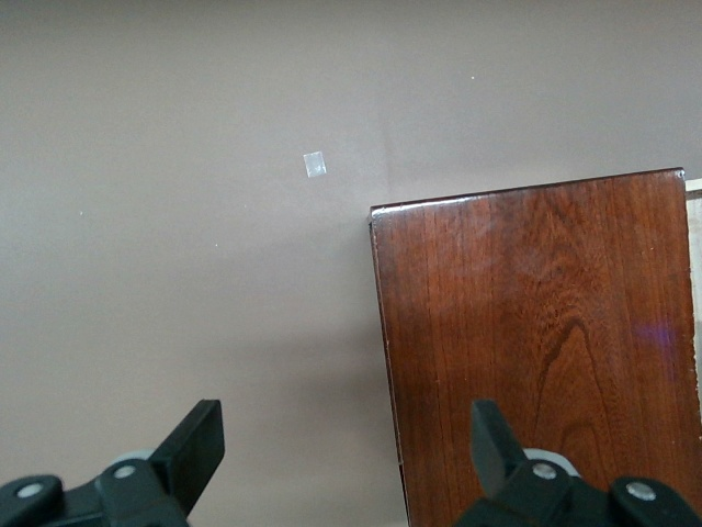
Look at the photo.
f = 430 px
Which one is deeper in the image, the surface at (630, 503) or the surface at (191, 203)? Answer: surface at (191, 203)
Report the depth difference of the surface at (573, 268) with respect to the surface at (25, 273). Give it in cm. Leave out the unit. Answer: -22
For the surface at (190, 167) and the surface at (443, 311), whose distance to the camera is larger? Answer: surface at (190, 167)
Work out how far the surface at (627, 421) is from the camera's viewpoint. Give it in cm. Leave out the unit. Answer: 35
